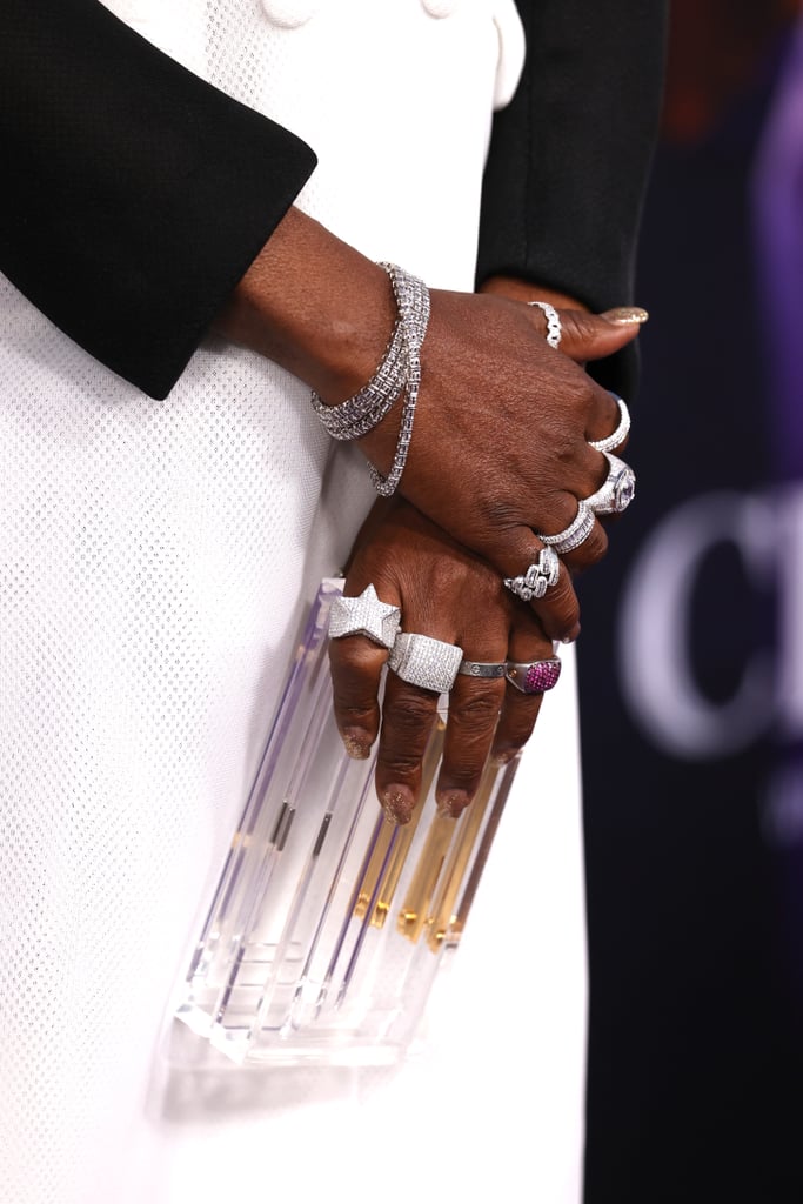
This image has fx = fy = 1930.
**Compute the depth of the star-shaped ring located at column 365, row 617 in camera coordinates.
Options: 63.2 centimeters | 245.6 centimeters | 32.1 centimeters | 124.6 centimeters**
63.2 centimeters

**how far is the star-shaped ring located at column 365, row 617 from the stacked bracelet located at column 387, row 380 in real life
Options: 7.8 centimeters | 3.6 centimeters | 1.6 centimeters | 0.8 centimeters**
7.8 centimeters

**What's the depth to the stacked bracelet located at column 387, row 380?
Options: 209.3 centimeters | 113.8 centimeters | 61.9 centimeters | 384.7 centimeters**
61.9 centimeters

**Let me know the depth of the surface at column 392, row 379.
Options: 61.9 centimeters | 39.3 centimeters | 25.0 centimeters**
61.9 centimeters

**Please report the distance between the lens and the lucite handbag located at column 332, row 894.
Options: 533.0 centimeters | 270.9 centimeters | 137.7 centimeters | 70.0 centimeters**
70.0 centimeters

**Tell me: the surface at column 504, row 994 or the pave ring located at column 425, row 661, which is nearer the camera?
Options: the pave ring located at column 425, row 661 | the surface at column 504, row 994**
the pave ring located at column 425, row 661

